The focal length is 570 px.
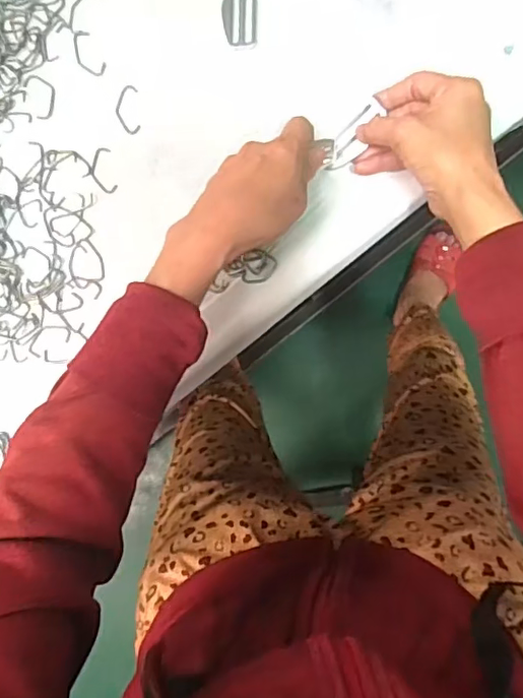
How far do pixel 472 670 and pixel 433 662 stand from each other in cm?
2.5

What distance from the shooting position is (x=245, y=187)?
358 mm

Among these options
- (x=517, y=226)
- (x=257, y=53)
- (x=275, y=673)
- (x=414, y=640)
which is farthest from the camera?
(x=257, y=53)

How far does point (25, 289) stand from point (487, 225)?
354mm

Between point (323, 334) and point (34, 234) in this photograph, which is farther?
point (323, 334)

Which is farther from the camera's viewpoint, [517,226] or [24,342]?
[24,342]

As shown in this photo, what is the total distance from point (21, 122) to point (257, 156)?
0.231 meters

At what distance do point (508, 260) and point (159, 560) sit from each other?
1.271ft

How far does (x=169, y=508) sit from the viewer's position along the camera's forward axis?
632mm

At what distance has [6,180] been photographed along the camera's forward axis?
464mm

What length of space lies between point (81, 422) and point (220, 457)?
371 mm

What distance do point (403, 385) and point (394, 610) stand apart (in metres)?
0.359

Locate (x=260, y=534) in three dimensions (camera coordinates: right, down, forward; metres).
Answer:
(-0.002, 0.164, 0.520)

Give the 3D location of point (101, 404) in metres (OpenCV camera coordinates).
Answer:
(-0.090, 0.031, 0.316)

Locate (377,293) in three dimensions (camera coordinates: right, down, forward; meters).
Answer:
(0.248, -0.123, 1.248)

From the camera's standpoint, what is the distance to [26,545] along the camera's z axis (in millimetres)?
285

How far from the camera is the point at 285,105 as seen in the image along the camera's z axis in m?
0.441

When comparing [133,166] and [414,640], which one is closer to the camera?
[414,640]

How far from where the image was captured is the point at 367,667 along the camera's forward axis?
0.282 m

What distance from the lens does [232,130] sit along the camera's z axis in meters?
0.446

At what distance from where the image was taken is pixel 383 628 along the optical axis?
1.309 ft

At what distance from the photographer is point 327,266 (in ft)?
1.487

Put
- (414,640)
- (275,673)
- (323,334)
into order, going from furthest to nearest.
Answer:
(323,334)
(414,640)
(275,673)
